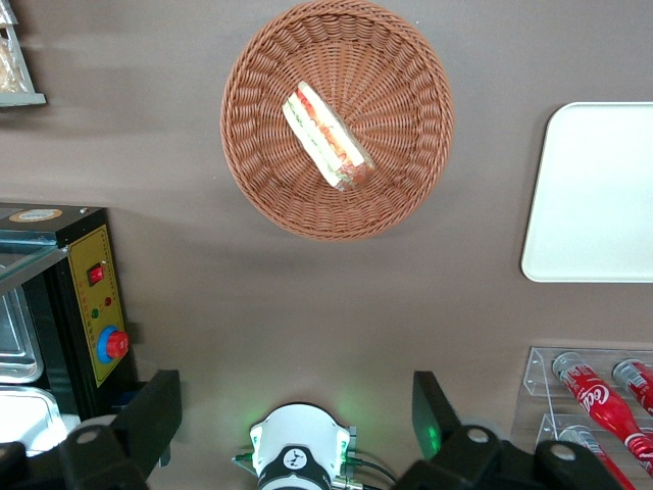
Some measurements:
**the depth at the spot at <274, 149>?
Options: 55.3cm | 26.9cm | 13.1cm | 113.8cm**
55.3cm

**Estimate how far from the lens the spot at <319, 343> is.
Options: 68.3cm | 268.9cm | 135.5cm | 34.4cm**
68.3cm

**Quick one: depth of the spot at <301, 260>?
Options: 137.5cm | 62.6cm | 28.5cm | 301.9cm**
62.6cm

**how far away is the spot at <567, 298> from the spot at <41, 113>
Options: 84.1cm | 41.6cm | 29.3cm | 59.2cm**
84.1cm

**Answer this for the image: the spot at <135, 64> closer to the camera than the spot at <567, 298>?
Options: No | Yes**
Yes

**Let me know whether the spot at <331, 230> is farther from the camera than 100cm.
Options: Yes | No**
No

**Work out how far the spot at <41, 113> is from the camera's viewpoint.
Options: 30.6cm | 100.1cm | 55.3cm | 181.2cm**
55.3cm

**Estimate the real-world distance between the spot at <331, 230> and the spot at <274, 149>.
Options: 13.7cm | 3.8cm | 7.2cm | 26.1cm**
13.7cm

